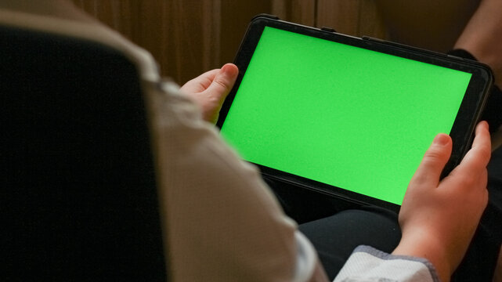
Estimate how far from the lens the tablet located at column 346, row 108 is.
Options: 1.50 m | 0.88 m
0.88 m
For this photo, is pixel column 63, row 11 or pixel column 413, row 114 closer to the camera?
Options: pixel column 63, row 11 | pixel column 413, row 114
pixel column 63, row 11
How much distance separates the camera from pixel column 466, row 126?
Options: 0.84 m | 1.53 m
0.84 m
